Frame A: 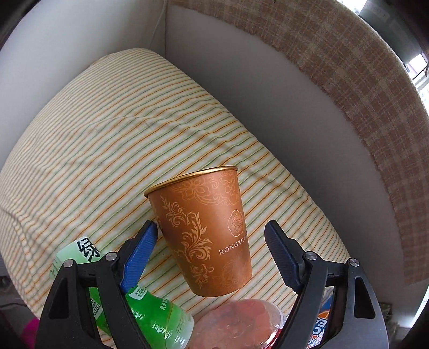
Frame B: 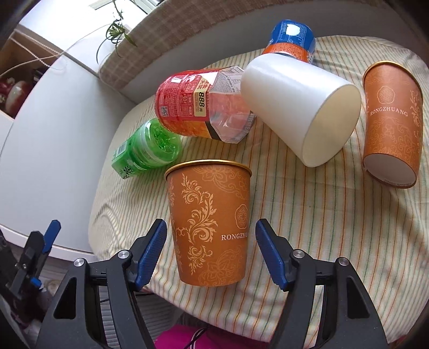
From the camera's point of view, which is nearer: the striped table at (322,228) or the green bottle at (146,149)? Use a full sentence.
Of the striped table at (322,228) and the green bottle at (146,149), the lower depth value goes to the striped table.
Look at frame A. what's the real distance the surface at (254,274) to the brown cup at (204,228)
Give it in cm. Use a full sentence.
As the crow flies, the surface at (254,274) to the brown cup at (204,228) is 9.9 cm.
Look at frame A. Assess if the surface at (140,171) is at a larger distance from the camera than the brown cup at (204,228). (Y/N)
Y
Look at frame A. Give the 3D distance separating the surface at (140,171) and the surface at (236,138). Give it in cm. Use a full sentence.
distance from the surface at (140,171) to the surface at (236,138) is roughly 11.0 cm
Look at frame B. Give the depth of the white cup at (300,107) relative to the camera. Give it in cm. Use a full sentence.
Measured from the camera, the white cup at (300,107) is 7.8 cm away.
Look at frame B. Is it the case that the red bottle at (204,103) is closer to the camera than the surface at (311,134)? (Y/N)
N
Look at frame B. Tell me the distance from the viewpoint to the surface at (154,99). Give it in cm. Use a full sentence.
By my estimate, the surface at (154,99) is 37.6 cm from the camera.
